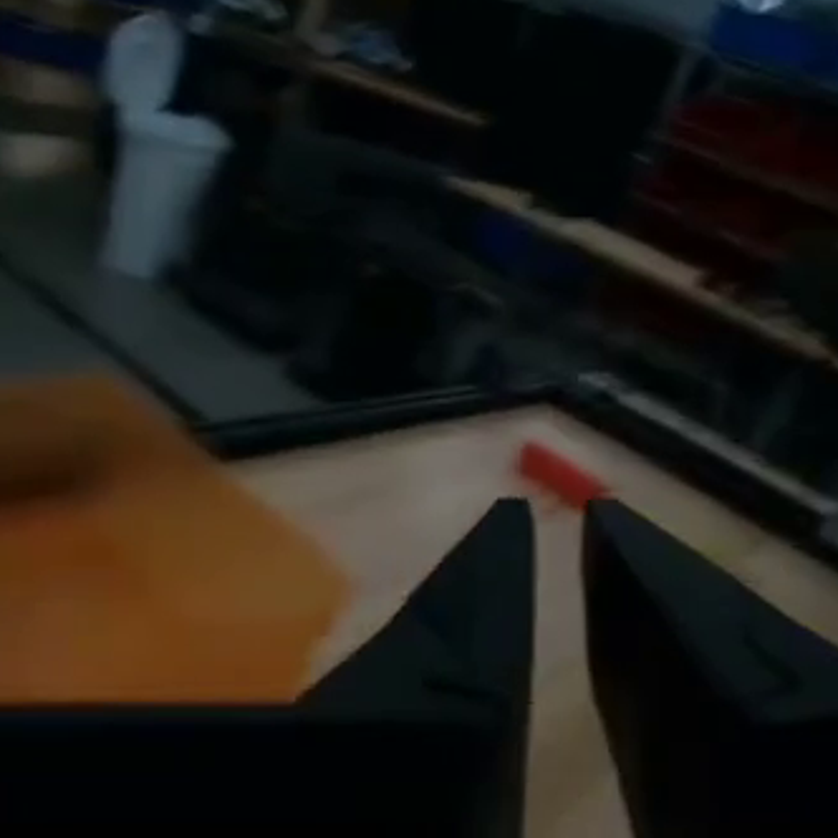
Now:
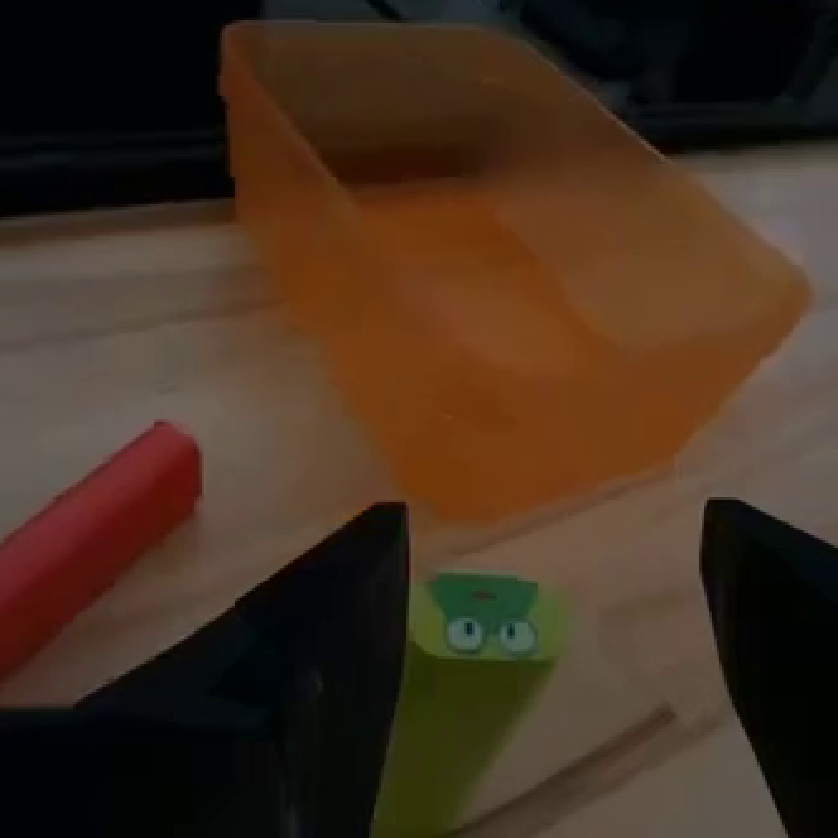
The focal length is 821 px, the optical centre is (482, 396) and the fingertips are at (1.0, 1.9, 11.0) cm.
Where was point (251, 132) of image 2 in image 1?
out of view
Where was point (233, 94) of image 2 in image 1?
out of view
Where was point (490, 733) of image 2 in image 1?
out of view
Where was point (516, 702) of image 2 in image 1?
out of view
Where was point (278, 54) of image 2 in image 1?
out of view
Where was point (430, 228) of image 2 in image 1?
[30, 546]
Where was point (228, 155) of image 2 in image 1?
out of view
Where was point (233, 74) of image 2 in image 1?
out of view
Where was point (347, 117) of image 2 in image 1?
out of view
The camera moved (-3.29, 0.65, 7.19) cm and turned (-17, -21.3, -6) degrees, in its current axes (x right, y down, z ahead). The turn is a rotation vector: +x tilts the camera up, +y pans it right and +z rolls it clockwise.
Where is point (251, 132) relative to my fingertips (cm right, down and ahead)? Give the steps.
Same point in image 1: out of view, so can't triangulate
Depth: about 27.0 cm
Right of the camera: about -7.7 cm
Down from the camera: about -8.8 cm
Offset = (right, down, depth) - fingertips = (-7.7, -8.8, 27.0) - (1.0, 1.9, 11.0) = (-8.7, -10.7, 16.0) cm
Would the fingertips close on that exact spot? no
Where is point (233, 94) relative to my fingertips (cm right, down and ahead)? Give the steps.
Same point in image 1: out of view, so can't triangulate
Depth: about 27.4 cm
Right of the camera: about -8.4 cm
Down from the camera: about -10.2 cm
Offset = (right, down, depth) - fingertips = (-8.4, -10.2, 27.4) - (1.0, 1.9, 11.0) = (-9.4, -12.1, 16.4) cm
Would the fingertips close on that exact spot? no
